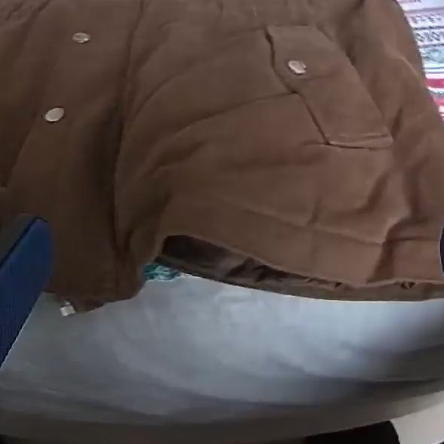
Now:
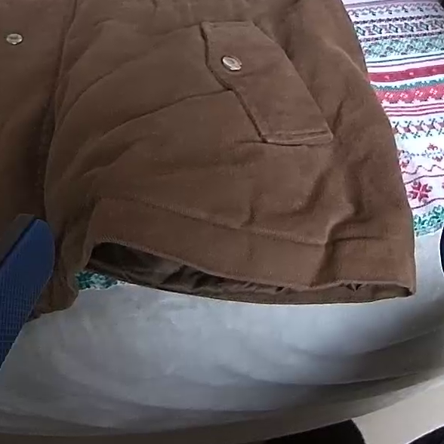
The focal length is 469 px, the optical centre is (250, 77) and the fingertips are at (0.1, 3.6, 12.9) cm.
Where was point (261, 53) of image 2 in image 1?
[325, 58]
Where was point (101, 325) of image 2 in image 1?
[163, 316]
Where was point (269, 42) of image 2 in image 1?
[333, 47]
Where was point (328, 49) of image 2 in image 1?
[388, 55]
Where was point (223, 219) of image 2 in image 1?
[289, 216]
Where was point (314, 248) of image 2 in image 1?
[372, 247]
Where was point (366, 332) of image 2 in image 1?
[417, 330]
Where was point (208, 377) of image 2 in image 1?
[261, 370]
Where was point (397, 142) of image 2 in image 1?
out of view
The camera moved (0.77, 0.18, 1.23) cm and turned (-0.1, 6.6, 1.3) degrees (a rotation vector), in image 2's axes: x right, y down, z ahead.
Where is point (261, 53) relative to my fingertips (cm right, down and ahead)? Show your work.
In image 1: (325, 58)
Lens distortion: small
Without the rotation = (325, 58) rotated by (0.1, -6.6, -1.3) degrees = (270, 56)
Parallax in x = 270 - 261 = 9 px, too small to triangulate
Depth by eye ~ 36.3 cm
Right of the camera = (x - centre x) * depth / focal length = (261 - 250) * 36.3 / 469 = 0.9 cm
Down from the camera = (y - centre y) * depth / focal length = (53 - 77) * 36.3 / 469 = -1.9 cm
Offset = (right, down, depth) - fingertips = (0.9, -1.9, 36.3) - (0.1, 3.6, 12.9) = (0.8, -5.5, 23.4) cm
Is that point where the fingertips would close? no
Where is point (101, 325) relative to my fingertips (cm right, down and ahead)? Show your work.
In image 1: (163, 316)
Lens distortion: too large to triangulate
Depth by eye ~ 21.8 cm
Right of the camera ~ -8.0 cm
Down from the camera ~ 13.3 cm
Offset = (right, down, depth) - fingertips = (-8.0, 13.3, 21.8) - (0.1, 3.6, 12.9) = (-8.1, 9.7, 8.9) cm
Is that point where the fingertips would close? no
